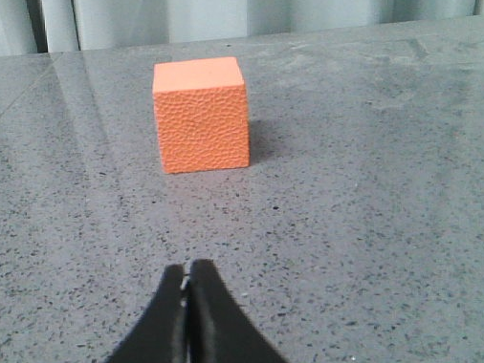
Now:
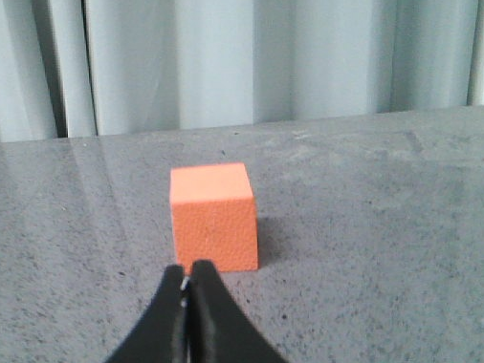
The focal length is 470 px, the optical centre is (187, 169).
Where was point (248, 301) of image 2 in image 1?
[237, 195]
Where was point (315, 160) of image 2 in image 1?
[312, 67]
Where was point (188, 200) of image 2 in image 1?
[173, 89]
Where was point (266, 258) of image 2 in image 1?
[258, 156]
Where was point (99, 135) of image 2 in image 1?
[82, 50]
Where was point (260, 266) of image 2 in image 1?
[251, 164]
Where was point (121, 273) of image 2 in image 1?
[102, 173]
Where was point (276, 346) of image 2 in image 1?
[267, 234]
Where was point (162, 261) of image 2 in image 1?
[146, 162]
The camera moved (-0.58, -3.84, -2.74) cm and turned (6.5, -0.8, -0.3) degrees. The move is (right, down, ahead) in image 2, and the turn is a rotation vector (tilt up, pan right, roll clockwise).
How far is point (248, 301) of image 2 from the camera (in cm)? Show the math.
Match in image 1: (237, 195)
Lens distortion: small
With the camera's turn undone = (237, 195) rotated by (-6.5, 0.8, 0.3) degrees = (244, 249)
Disparity in y = 249 - 301 = -52 px
Pixels from centre = 249 - 169 = 80 px
Depth = (focal length * move down - pixels from centre * move ahead) / disparity = (470 * (-3.84) - 80 * (-2.74)) / (-52) = (-1804.8 - (-219.2)) / (-52) = -1585.6 / (-52) = 30.5 cm
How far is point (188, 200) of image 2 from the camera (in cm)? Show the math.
Match in image 1: (173, 89)
Lens distortion: small
With the camera's turn undone = (173, 89) rotated by (-6.5, 0.8, 0.3) degrees = (180, 143)
Disparity in y = 143 - 200 = -57 px
Pixels from centre = 143 - 169 = -26 px
Depth = (focal length * move down - pixels from centre * move ahead) / disparity = (470 * (-3.84) - (-26) * (-2.74)) / (-57) = (-1804.8 - 71.24) / (-57) = -1876.04 / (-57) = 32.9 cm
